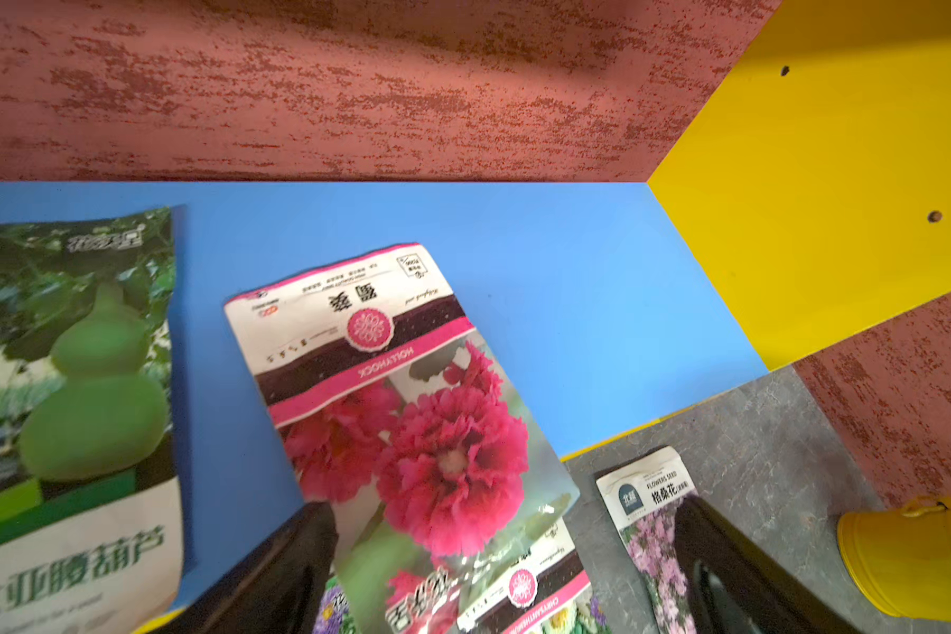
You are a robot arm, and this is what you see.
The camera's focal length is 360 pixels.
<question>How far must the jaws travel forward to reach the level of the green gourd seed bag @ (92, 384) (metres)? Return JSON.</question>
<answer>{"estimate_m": 0.054}</answer>
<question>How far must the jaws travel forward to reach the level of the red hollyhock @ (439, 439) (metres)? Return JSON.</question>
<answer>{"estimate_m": 0.070}</answer>
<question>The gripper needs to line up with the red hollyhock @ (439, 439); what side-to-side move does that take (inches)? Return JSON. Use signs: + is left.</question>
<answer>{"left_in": 1.3}</answer>
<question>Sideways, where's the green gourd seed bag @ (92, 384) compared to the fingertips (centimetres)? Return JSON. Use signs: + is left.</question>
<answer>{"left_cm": 16.6}</answer>
